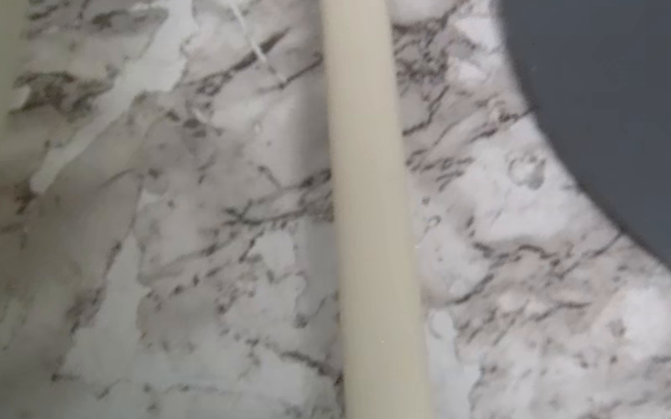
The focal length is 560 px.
Question: Let me know the depth of point x=504, y=80. [centimetres]
Answer: The scene depth at point x=504, y=80 is 10.6 cm.

Question: Tell me how far it is between point x=226, y=157 and point x=582, y=302. [centimetres]
Answer: The real-world distance between point x=226, y=157 and point x=582, y=302 is approximately 6.9 cm.

Question: Point x=226, y=157 is how far from the camera in centimetres?
Answer: Judging by eye, point x=226, y=157 is 10.7 cm from the camera.

Question: Could you estimate how far point x=581, y=95 is from the camera in centimetres?
Answer: From where the picture was taken, point x=581, y=95 is about 10.1 cm away.

Question: Point x=607, y=389: more than 20 cm from the lens or not? Yes or no?
Answer: no

